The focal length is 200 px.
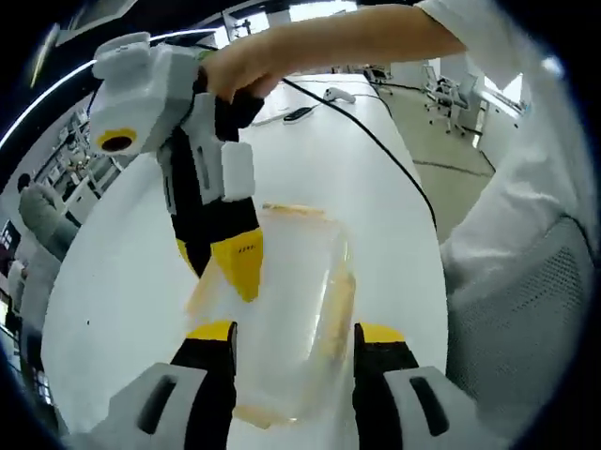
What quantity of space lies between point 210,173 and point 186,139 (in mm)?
49

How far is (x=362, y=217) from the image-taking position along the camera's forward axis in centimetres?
26.4

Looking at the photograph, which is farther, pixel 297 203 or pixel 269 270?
pixel 297 203

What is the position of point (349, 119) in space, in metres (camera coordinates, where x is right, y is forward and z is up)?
(0.147, 0.484, 0.319)

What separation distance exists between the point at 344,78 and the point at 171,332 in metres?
1.478

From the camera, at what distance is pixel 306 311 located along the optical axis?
0.199 meters

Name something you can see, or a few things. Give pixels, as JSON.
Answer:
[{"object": "white tabletop", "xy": [121, 281]}]

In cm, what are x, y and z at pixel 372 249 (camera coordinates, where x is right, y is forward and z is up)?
(9.1, 23.0, -2.2)

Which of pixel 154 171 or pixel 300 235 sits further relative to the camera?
pixel 154 171

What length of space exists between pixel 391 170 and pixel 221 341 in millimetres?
355

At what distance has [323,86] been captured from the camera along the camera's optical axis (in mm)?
844

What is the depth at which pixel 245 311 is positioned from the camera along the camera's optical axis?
0.685 feet

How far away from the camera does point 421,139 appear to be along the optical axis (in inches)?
72.86

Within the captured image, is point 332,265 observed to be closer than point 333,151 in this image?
Yes

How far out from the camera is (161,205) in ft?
1.260

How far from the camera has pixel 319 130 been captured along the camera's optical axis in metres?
0.457

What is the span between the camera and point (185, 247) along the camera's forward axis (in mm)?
144

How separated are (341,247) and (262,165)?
0.823 feet
